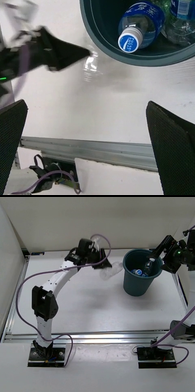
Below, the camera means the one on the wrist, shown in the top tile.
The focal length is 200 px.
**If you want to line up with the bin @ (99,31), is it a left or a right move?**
right

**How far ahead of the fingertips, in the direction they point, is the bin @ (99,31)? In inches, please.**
7.1

